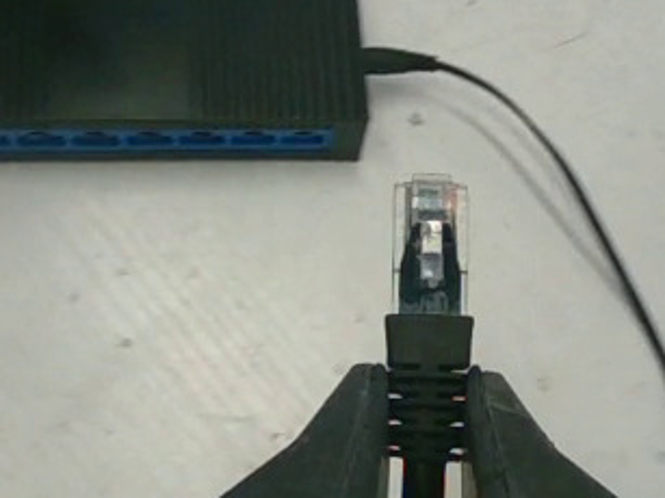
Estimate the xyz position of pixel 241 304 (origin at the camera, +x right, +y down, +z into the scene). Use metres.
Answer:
(-0.025, 0.016, 0.276)

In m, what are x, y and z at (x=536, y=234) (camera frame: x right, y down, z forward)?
(0.066, -0.004, 0.297)

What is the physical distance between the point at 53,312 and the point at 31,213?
3.0 cm

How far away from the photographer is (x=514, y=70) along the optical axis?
31.7 centimetres

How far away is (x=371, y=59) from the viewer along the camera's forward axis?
0.289 m

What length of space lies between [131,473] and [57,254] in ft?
0.214

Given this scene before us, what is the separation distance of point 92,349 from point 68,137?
59mm

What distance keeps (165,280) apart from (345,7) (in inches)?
3.80

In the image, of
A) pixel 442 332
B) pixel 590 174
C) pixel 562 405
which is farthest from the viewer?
pixel 590 174

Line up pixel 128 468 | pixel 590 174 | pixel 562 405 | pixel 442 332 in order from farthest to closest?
pixel 590 174
pixel 562 405
pixel 128 468
pixel 442 332

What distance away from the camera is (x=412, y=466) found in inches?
5.32

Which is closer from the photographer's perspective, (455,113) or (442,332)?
(442,332)

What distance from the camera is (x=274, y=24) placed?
0.279 m

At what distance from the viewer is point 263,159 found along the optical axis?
29.1 cm

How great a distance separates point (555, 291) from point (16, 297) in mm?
158

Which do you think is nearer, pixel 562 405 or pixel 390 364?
pixel 390 364

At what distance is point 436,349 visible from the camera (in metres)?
0.138

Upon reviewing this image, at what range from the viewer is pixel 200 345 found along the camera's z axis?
271 millimetres

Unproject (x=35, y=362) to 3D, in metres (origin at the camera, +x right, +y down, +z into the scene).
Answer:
(-0.079, 0.031, 0.264)

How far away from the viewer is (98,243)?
278 mm

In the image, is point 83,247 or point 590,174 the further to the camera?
point 590,174

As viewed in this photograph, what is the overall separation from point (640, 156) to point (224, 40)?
143 mm

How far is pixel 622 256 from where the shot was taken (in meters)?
0.298
